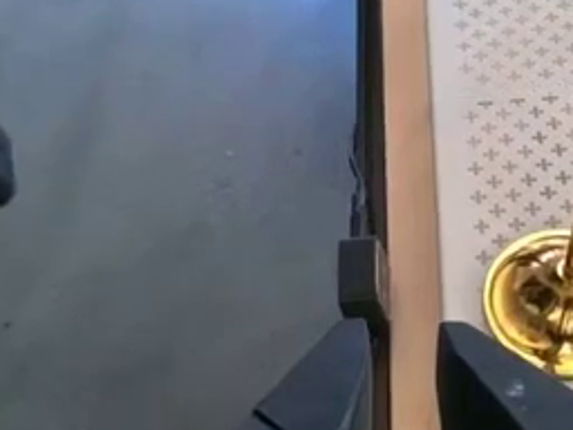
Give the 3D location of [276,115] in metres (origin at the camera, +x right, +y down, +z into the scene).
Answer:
(-0.019, -0.228, 1.680)

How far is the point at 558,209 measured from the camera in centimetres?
32.5

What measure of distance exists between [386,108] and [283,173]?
1.018 m

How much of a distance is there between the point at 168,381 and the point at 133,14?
1057mm

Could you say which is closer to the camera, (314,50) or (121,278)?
(121,278)

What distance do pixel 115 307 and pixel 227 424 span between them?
35.9 centimetres

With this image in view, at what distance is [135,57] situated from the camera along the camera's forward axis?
1.897 metres

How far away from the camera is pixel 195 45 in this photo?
73.52 inches

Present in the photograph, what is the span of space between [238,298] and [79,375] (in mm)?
343

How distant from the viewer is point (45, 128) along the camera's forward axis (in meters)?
1.840

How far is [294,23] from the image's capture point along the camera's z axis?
5.975 feet

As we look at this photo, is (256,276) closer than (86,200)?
Yes

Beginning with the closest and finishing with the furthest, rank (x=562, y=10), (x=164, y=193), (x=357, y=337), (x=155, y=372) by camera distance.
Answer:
(x=357, y=337) → (x=562, y=10) → (x=155, y=372) → (x=164, y=193)

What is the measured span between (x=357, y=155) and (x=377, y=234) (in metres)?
0.080

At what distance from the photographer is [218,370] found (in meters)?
1.384

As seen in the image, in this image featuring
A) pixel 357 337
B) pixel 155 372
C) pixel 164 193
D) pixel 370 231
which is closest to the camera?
pixel 357 337

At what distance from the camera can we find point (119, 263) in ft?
5.154

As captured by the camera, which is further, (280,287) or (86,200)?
(86,200)

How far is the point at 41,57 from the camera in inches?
78.34

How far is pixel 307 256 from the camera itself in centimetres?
146.6

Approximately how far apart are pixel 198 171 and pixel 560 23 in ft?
4.306

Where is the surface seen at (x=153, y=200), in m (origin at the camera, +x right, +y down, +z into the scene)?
(-0.290, -0.032, 1.637)

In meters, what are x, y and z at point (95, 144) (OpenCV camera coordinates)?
(-0.451, -0.167, 1.771)
